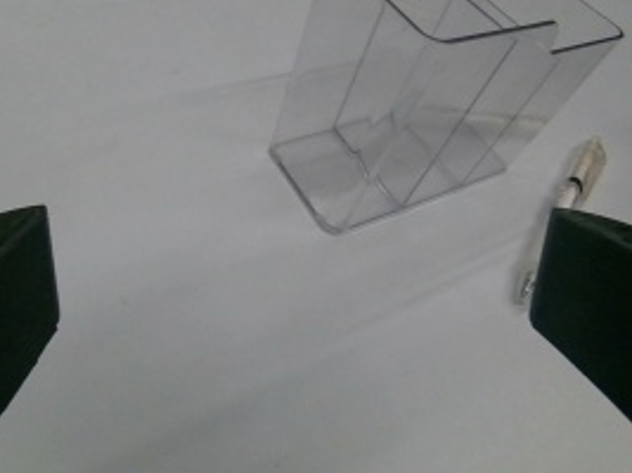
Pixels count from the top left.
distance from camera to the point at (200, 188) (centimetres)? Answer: Approximately 22.8cm.
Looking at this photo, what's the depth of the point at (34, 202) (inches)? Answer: I'd say 7.8in.
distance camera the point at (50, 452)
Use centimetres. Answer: Roughly 15.2cm.
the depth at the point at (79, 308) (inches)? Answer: The camera is 7.1in from the point at (79, 308).
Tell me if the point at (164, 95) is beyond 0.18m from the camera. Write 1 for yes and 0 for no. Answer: 1
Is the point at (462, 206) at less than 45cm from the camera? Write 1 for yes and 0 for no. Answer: 1
